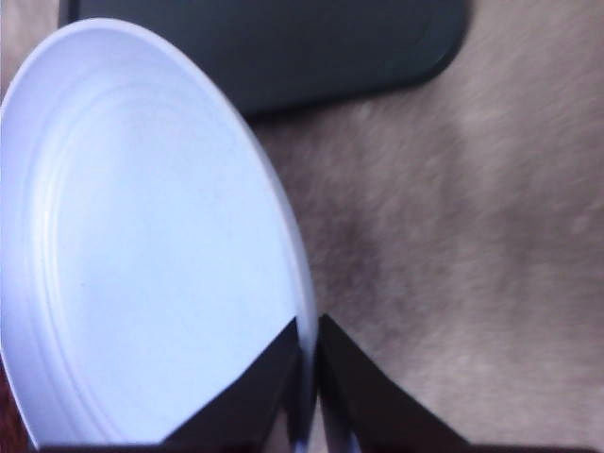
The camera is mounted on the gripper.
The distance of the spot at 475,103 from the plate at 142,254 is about 148 millimetres.
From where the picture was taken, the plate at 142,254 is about 179 millimetres away.
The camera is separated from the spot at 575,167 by 148 millimetres.
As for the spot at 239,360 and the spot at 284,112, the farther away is the spot at 284,112.
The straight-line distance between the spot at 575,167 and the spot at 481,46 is 58 millimetres.
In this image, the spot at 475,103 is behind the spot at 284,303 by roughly 40 millimetres.
